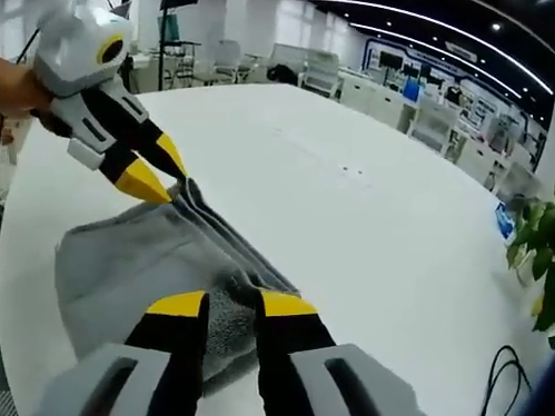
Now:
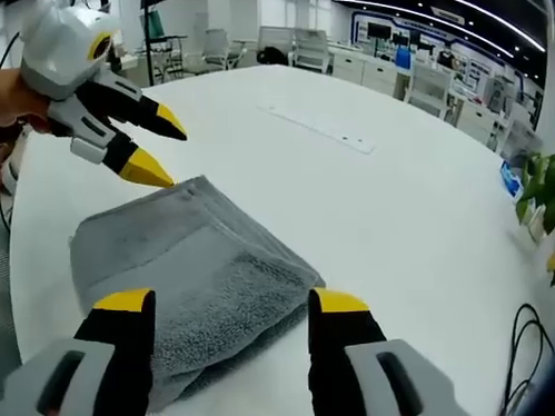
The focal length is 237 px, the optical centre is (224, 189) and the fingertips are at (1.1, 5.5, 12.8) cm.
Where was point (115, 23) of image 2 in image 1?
[128, 27]
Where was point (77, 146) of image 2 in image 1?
[74, 147]
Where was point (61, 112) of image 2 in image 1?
[64, 110]
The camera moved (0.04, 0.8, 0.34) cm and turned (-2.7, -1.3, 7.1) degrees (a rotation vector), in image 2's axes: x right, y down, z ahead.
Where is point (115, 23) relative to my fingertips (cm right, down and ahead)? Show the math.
Same point in image 1: (128, 27)
Lens distortion: too large to triangulate
Estimated depth ≈ 14.9 cm
Right of the camera ≈ -9.3 cm
Down from the camera ≈ -14.1 cm
Offset = (right, down, depth) - fingertips = (-9.3, -14.1, 14.9) - (1.1, 5.5, 12.8) = (-10.4, -19.6, 2.1) cm
Between the fingers? no
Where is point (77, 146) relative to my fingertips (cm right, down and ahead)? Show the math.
Same point in image 1: (74, 147)
Lens distortion: too large to triangulate
Estimated depth ≈ 16.1 cm
Right of the camera ≈ -11.8 cm
Down from the camera ≈ -3.4 cm
Offset = (right, down, depth) - fingertips = (-11.8, -3.4, 16.1) - (1.1, 5.5, 12.8) = (-12.9, -8.9, 3.3) cm
Between the fingers? no
